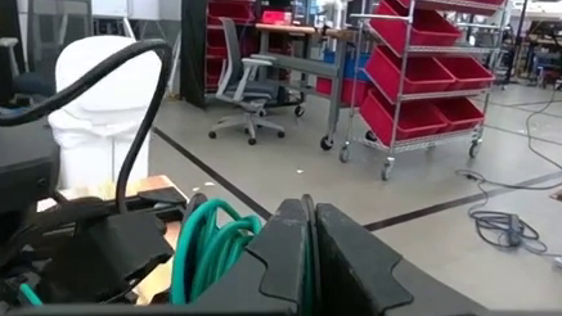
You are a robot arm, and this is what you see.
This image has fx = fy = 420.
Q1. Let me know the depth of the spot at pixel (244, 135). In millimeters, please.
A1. 3736 millimeters

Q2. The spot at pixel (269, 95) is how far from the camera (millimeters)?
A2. 3587 millimeters

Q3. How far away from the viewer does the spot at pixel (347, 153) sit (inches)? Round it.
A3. 132 inches

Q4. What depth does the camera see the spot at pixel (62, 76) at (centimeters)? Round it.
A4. 153 centimeters

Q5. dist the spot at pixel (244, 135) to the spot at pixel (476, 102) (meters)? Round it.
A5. 2.16 meters

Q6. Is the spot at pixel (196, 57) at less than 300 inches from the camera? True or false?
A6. True

